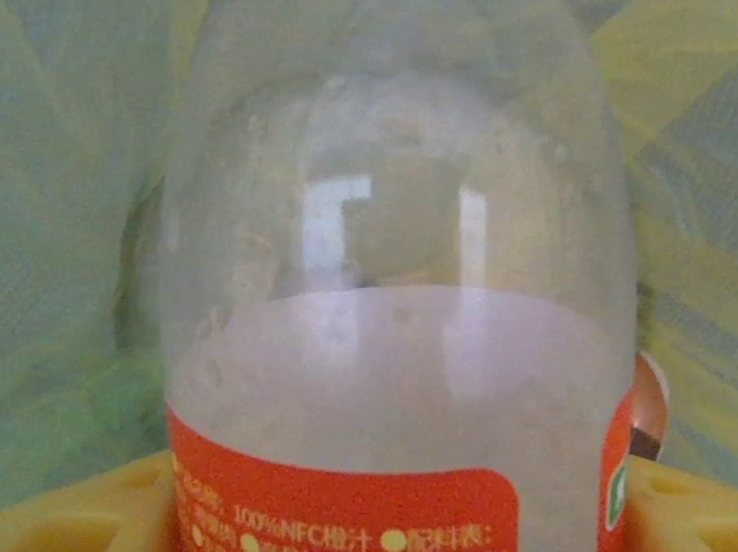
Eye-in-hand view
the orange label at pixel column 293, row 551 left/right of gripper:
left
